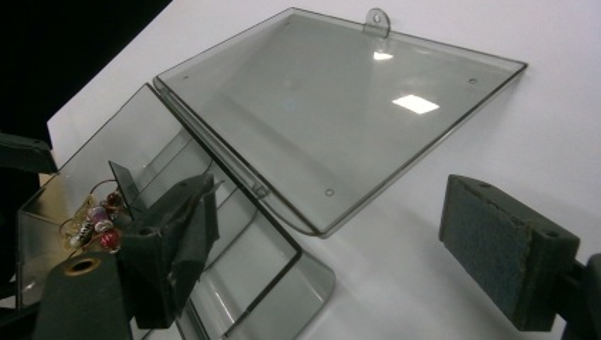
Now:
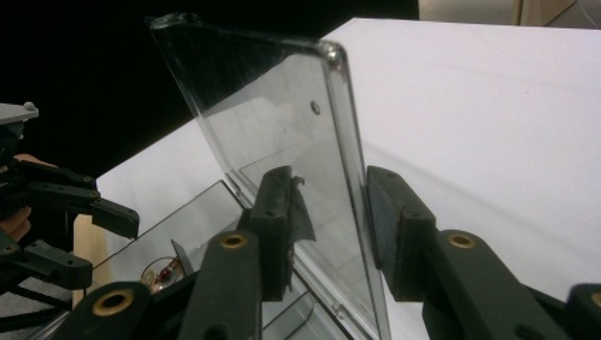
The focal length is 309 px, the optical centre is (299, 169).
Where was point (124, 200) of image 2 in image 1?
[76, 137]
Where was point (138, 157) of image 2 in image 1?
[86, 91]
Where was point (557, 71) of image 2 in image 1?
out of view
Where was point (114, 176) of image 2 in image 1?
[65, 115]
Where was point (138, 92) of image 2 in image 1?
[71, 18]
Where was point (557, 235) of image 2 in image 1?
[546, 64]
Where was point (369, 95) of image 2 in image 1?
out of view
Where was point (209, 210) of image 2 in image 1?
[143, 121]
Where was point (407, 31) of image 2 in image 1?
out of view
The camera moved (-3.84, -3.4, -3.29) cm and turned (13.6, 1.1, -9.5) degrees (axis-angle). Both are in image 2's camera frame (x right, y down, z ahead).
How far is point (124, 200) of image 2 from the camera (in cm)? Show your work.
In image 1: (76, 137)
Lens distortion: small
Corrected for the turn = (76, 137) rotated by (-13.6, -1.1, 9.5) degrees = (72, 173)
Shift in x = 72 - 124 = -52 px
Pixels from centre = 72 - 299 = -227 px
Depth = (focal length * move right - pixels from centre * move ahead) / shift = (309 * (-3.84) - (-227) * (-3.29)) / (-52) = (-1186.56 - 746.83) / (-52) = -1933.39 / (-52) = 37.2 cm
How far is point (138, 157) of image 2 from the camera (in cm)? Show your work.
In image 1: (86, 91)
Lens distortion: small
Corrected for the turn = (86, 91) rotated by (-13.6, -1.1, 9.5) degrees = (96, 132)
Shift in x = 96 - 138 = -42 px
Pixels from centre = 96 - 299 = -203 px
Depth = (focal length * move right - pixels from centre * move ahead) / shift = (309 * (-3.84) - (-203) * (-3.29)) / (-42) = (-1186.56 - 667.87) / (-42) = -1854.43 / (-42) = 44.2 cm
